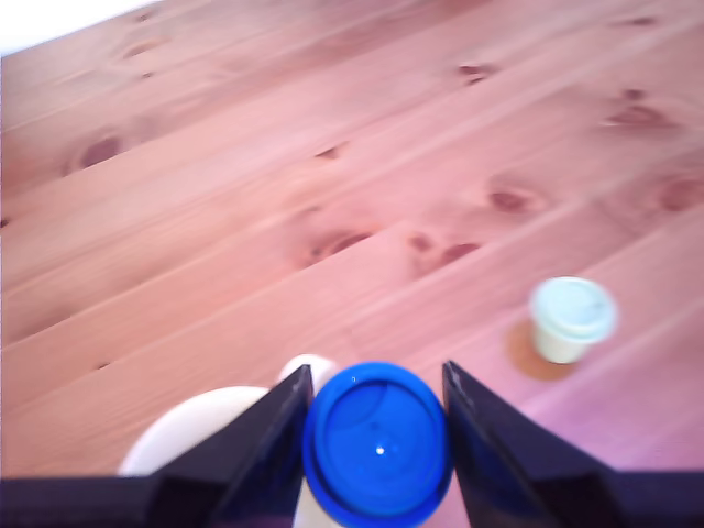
Give the pixel coordinates of a dark blue capsule.
(377,442)

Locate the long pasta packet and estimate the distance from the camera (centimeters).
No long pasta packet visible

Find a pale green capsule and give the pixel.
(570,318)

Any idea how far the point at (560,24) is from the point at (501,287)?
29.1 centimetres

